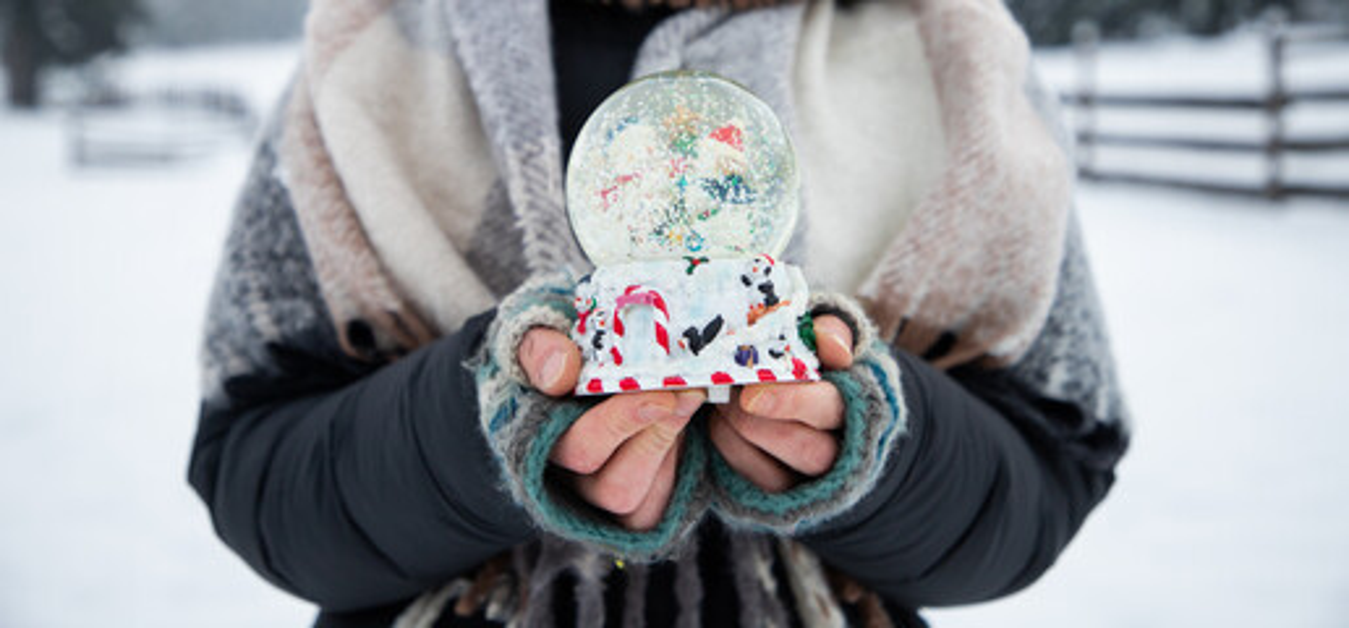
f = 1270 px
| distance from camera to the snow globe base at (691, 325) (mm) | 523 |
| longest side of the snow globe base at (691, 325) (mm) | 95 |
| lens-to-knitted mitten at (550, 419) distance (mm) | 504 |
